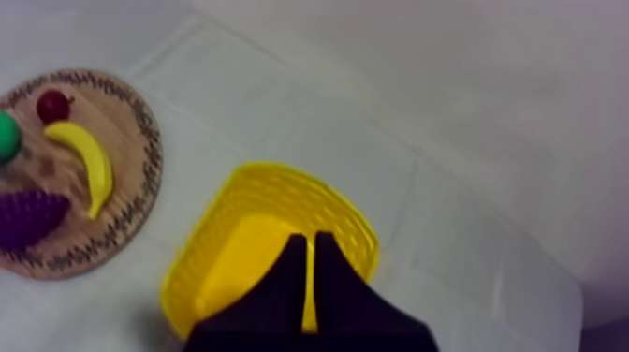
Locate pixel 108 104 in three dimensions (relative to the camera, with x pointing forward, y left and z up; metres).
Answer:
(0.433, 0.301, 0.101)

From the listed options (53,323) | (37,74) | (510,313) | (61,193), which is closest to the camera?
(53,323)

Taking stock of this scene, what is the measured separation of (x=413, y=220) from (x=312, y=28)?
0.340 meters

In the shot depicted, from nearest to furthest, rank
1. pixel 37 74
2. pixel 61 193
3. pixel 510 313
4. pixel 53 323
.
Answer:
pixel 53 323, pixel 61 193, pixel 37 74, pixel 510 313

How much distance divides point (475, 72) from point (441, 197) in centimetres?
21.7

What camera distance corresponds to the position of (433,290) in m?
0.506

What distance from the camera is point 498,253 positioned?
59.0 cm

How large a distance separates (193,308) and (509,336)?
0.502 metres

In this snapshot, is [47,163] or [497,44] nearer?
[47,163]

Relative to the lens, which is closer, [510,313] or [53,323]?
[53,323]

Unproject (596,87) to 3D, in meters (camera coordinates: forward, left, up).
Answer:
(0.414, -0.399, 0.132)

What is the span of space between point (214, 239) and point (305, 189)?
0.117 metres

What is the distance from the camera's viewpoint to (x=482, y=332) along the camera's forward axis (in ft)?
1.656

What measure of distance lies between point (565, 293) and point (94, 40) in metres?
1.013

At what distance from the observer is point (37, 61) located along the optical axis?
417mm

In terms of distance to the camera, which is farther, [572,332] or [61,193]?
[572,332]

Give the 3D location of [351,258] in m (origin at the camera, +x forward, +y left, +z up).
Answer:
(0.421, -0.031, -0.096)

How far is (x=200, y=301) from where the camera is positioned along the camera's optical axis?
15.03 inches

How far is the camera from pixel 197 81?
513 millimetres

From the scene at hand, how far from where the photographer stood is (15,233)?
0.941 feet

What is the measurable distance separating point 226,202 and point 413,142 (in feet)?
1.172

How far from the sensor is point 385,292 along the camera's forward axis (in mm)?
477

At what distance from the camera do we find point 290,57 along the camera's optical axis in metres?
0.593
